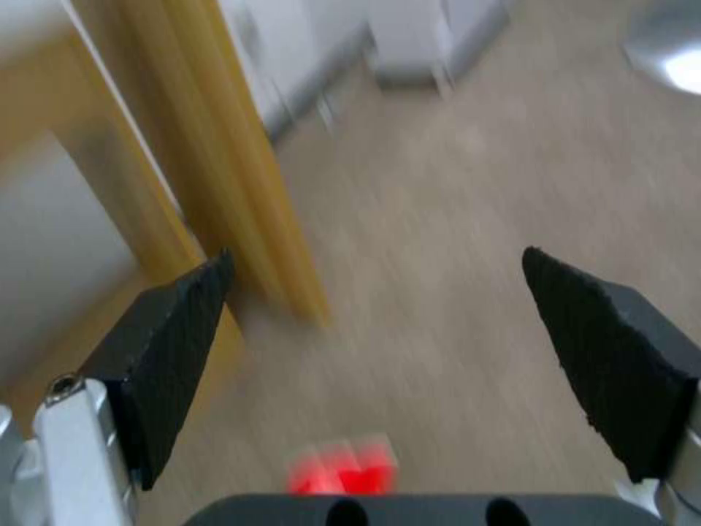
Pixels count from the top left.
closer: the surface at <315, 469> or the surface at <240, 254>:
the surface at <315, 469>
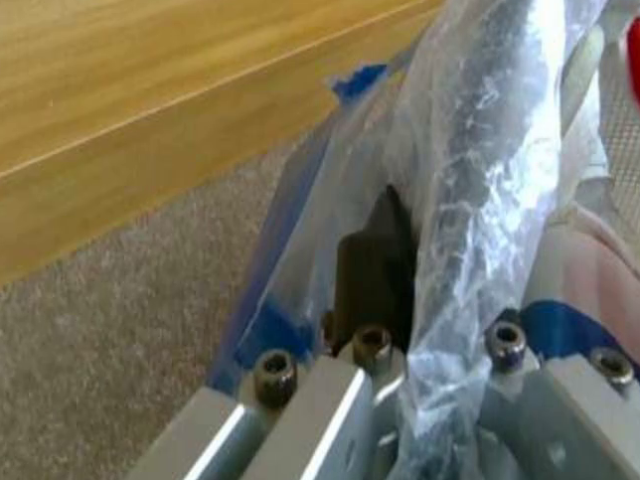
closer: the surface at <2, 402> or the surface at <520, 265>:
the surface at <520, 265>
